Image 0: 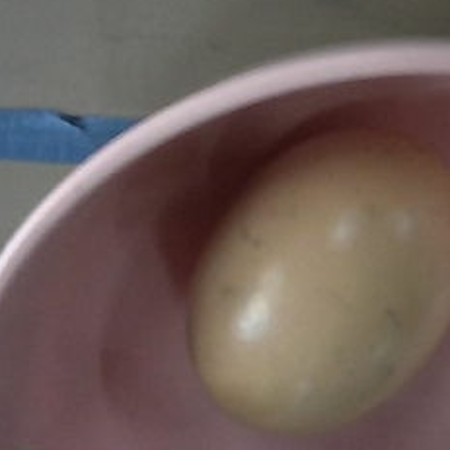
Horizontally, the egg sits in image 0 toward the right.
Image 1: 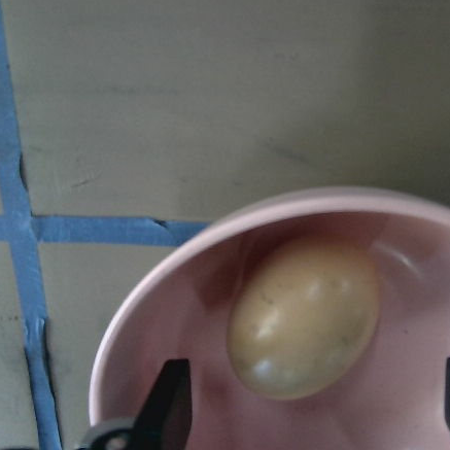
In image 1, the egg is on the right.
